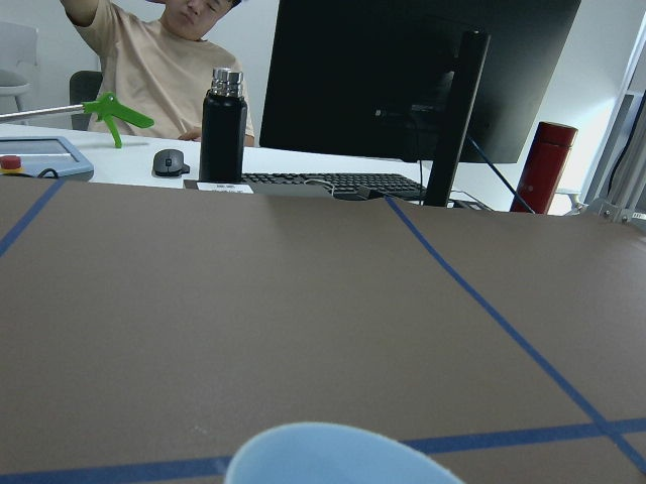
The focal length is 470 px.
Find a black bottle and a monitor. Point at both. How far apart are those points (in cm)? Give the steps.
Black bottle: at (224, 127), depth ~ 73.1 cm
Monitor: at (415, 72), depth ~ 70.8 cm
Offset across the image ~ 30.5 cm
Depth offset = 73.1 - 70.8 = 2.3 cm
Distance = sqrt(offset across the image**2 + depth offset**2) = sqrt(30.5**2 + 2.3**2) = 30.6 cm
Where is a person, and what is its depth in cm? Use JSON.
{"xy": [173, 61], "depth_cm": 142.0}
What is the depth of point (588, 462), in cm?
26.1
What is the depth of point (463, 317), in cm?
39.0
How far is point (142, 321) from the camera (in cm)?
31.6
